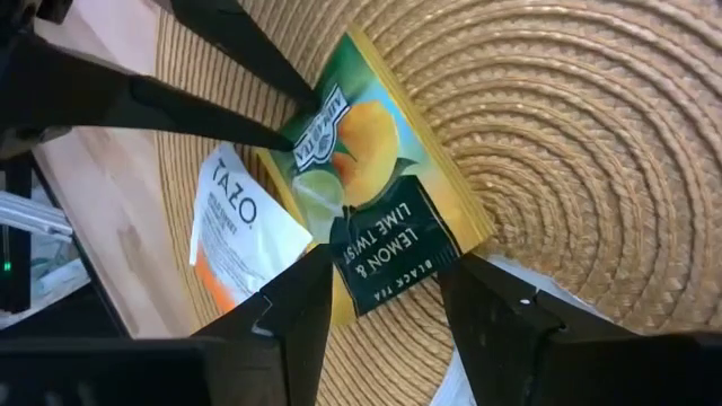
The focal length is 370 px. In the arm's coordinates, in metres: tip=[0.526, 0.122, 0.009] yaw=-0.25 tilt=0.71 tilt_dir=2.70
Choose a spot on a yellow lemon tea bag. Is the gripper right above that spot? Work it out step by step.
Yellow lemon tea bag: pixel (375, 190)
Spot straight below the gripper: (394, 265)
Gap right in the image ≈ -0.009 m
Gap up in the image ≈ 0.022 m
Image right, in the arm's axes = (cos(yaw), sin(yaw)) = (cos(-0.25), sin(-0.25)) = (0.969, -0.247)
Image up, in the arm's axes = (-sin(yaw), cos(yaw)) = (0.247, 0.969)
Move = gap right × image right + gap up × image up = -0.009 × (0.969, -0.247) + 0.022 × (0.247, 0.969) = (-0.003, 0.024) m
Target = tip + move = (0.526, 0.122) + (-0.003, 0.024) = (0.523, 0.146) m
Length of the move = √((-0.003)² + 0.024²) = 0.024 m
Lined up (within 0.02 m)? 0.024 ≥ 0.02, so no
